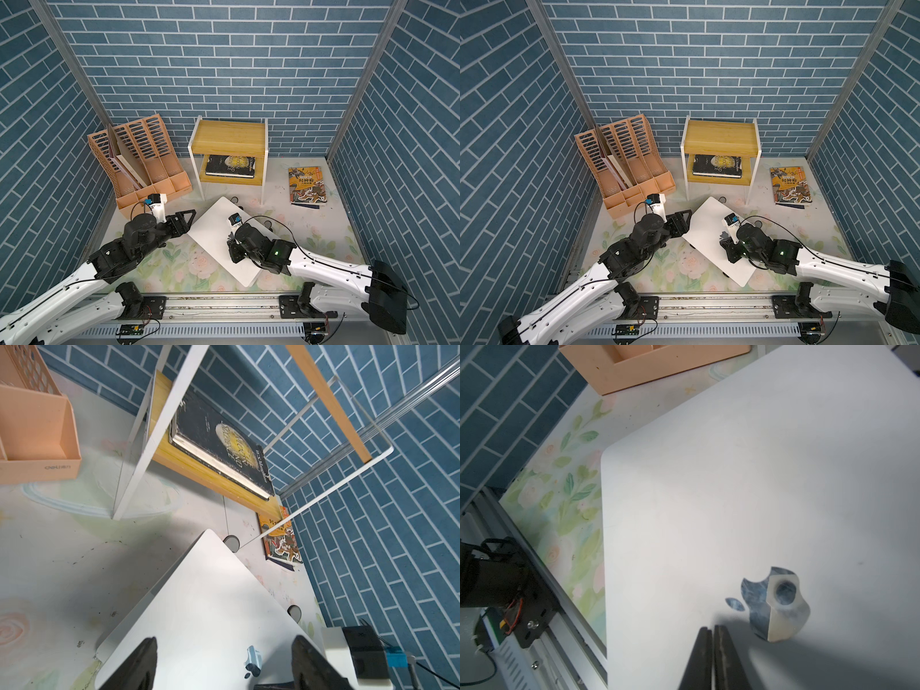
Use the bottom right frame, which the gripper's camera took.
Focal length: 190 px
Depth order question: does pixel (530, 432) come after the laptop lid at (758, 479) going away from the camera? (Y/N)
Y.
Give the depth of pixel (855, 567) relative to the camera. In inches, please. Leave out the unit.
3.2
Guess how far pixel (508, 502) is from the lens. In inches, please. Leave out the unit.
18.4
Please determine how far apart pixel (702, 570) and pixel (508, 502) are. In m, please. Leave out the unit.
0.541
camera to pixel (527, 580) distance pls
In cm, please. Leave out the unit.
33.3
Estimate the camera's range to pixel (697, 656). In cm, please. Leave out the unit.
7.2
